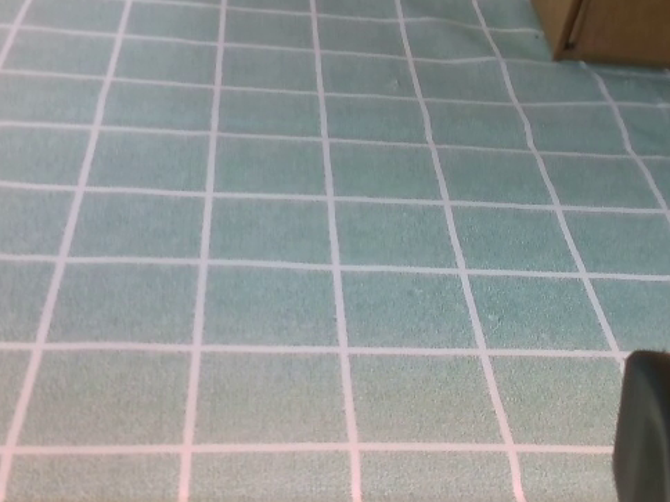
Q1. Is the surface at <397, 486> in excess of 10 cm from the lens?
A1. Yes.

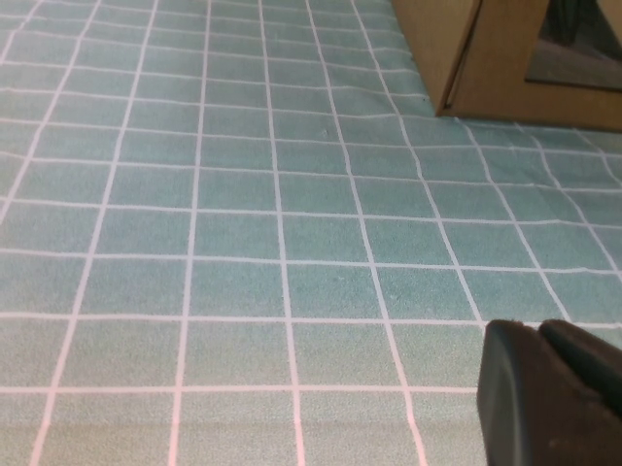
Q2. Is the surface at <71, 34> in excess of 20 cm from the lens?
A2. Yes.

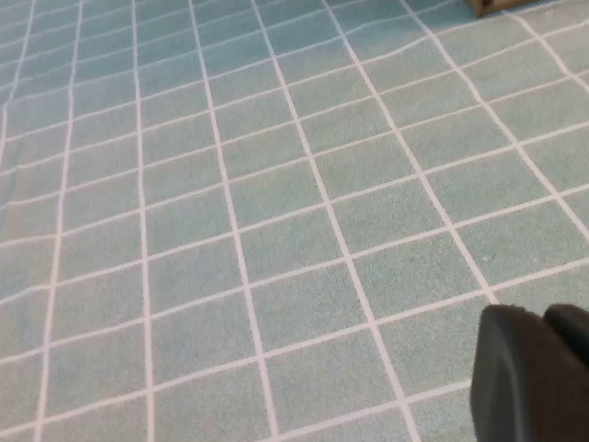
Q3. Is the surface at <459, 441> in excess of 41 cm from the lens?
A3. No.

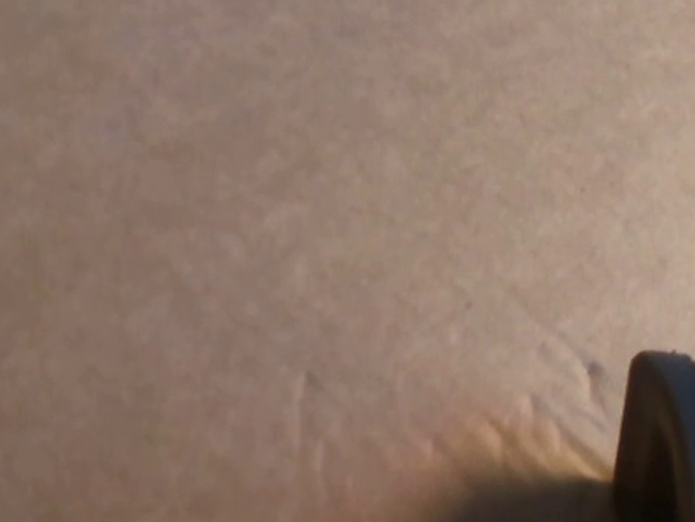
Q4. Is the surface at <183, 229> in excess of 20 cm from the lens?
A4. Yes.

